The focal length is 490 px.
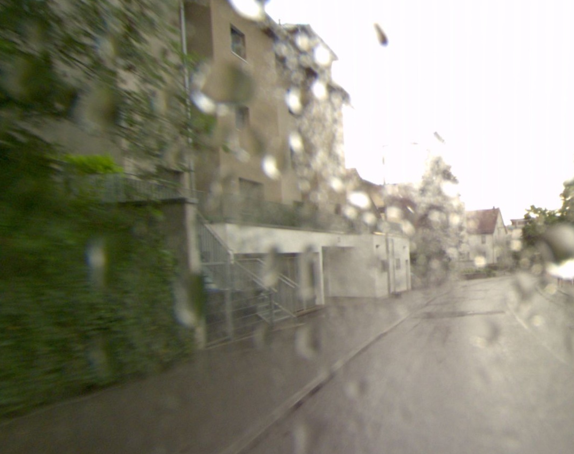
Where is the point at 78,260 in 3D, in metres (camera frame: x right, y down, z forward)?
(-2.39, 0.46, 7.12)

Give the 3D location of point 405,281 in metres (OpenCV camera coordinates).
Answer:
(8.02, 3.60, 31.84)

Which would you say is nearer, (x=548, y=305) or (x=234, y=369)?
(x=234, y=369)

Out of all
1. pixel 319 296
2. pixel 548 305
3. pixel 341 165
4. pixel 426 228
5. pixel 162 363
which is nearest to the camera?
pixel 162 363

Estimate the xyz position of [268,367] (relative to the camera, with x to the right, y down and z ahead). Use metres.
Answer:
(-0.24, 2.39, 8.62)

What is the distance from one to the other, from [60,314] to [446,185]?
5287 cm

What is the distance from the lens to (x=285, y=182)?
25.4 m

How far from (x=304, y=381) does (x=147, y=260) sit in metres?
3.06

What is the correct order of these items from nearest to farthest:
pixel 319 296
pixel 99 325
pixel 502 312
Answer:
pixel 99 325 < pixel 502 312 < pixel 319 296

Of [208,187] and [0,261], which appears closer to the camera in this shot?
[0,261]

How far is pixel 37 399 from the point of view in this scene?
240 inches

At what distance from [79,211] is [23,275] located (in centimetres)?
349

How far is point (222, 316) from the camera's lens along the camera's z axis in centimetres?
1083

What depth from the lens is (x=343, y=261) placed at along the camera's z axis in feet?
85.8

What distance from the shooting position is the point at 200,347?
9.73m

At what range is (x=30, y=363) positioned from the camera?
238 inches

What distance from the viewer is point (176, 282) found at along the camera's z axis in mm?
9483

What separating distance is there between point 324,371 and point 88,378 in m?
3.13

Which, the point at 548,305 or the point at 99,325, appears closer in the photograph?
the point at 99,325

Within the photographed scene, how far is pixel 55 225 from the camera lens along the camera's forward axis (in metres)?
8.95

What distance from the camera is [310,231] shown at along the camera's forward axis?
20279 millimetres

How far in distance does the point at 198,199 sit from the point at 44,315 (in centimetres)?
1262

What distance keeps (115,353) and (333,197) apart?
22.1m
